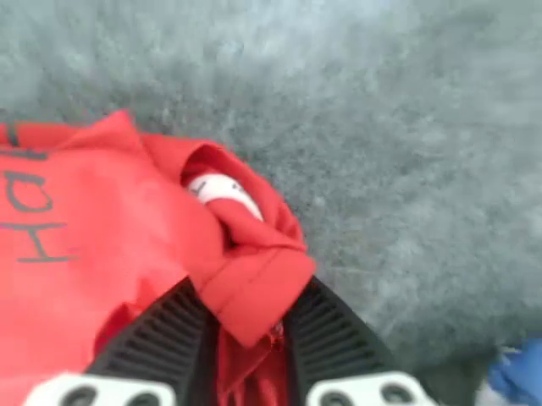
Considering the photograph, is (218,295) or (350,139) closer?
(218,295)

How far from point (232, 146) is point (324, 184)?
3.6 cm

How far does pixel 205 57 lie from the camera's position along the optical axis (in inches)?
4.81

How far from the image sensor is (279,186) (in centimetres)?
13.9

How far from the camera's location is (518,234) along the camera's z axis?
148mm

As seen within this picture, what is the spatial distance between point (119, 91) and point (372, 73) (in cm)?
8.3

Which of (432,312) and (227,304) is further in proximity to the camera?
(432,312)

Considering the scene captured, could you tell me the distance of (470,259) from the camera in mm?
152

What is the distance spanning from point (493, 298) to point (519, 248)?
24mm

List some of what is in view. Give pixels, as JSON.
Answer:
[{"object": "red shirt", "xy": [128, 245]}]

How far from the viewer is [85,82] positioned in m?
0.125

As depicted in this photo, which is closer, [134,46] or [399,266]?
[134,46]

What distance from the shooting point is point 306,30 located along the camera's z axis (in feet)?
0.390

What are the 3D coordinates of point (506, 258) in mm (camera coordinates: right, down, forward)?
(90, 22, 152)

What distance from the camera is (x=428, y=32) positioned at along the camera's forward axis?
0.119m

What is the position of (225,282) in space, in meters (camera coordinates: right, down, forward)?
(-0.014, 0.020, 0.099)

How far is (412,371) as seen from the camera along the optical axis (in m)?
0.173

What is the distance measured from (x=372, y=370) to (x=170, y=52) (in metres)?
0.107
